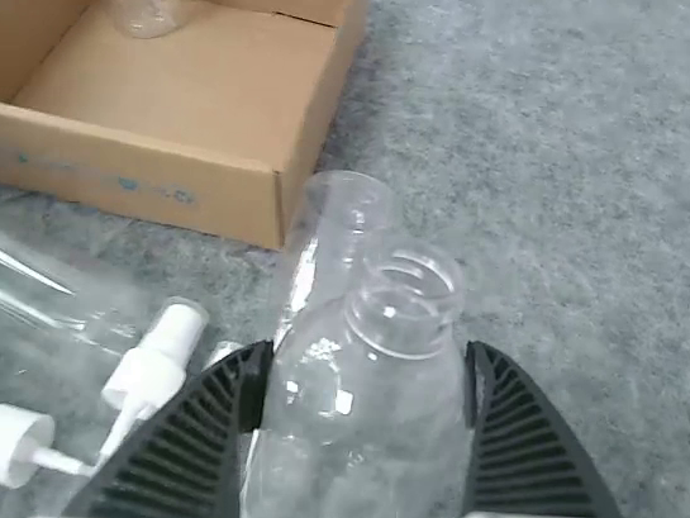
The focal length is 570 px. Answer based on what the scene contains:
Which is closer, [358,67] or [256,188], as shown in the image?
[256,188]

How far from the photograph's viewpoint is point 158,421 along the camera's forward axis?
9.8 centimetres

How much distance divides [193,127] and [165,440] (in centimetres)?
21.5

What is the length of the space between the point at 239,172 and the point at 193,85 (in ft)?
0.402

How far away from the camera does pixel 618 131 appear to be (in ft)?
0.914

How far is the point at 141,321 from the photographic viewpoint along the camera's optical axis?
0.744 ft

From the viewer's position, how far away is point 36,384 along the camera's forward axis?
21.5 centimetres

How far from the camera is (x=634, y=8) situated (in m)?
0.331

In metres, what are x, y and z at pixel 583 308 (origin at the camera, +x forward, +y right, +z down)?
(0.236, 0.097, 0.020)

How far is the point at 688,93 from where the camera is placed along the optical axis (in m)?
0.296

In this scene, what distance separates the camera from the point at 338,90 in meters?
0.281

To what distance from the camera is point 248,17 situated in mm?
321

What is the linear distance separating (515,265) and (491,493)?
0.545 feet

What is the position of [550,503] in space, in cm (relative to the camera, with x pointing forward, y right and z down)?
(8.4, 2.9, 3.5)

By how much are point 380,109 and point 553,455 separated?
0.710ft
